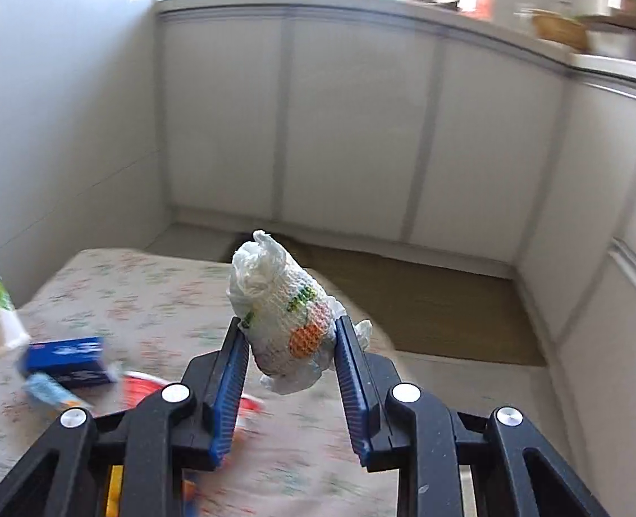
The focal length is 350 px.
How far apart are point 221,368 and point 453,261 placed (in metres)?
1.071

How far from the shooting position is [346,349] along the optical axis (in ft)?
0.326

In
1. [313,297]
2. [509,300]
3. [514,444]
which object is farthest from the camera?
[509,300]

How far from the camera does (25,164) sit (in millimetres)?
488

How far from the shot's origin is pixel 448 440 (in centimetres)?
6.2

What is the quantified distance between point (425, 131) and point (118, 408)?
893 millimetres

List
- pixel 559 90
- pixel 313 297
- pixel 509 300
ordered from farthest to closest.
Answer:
pixel 509 300, pixel 559 90, pixel 313 297

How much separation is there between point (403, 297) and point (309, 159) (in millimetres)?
470

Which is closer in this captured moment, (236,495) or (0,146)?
(236,495)

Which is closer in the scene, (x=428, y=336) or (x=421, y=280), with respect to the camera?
(x=428, y=336)

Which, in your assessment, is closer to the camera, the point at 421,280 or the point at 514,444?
the point at 514,444

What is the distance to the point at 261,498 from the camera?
10.54 inches

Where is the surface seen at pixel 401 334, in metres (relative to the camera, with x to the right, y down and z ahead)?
(0.211, 0.190, 0.841)

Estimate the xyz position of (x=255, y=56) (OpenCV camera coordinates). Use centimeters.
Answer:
(-15.8, -53.9, 80.4)

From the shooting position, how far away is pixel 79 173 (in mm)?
661

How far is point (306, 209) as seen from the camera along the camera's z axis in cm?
103.4

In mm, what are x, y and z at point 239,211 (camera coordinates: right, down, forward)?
(-250, -149, 1079)

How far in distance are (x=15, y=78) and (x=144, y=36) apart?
0.453 meters

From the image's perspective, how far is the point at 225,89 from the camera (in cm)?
86.5

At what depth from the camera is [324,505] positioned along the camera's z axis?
0.880 feet

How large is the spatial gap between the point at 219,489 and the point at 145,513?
0.297m

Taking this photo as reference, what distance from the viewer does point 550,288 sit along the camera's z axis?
0.769 metres

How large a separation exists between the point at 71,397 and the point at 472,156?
0.989 meters
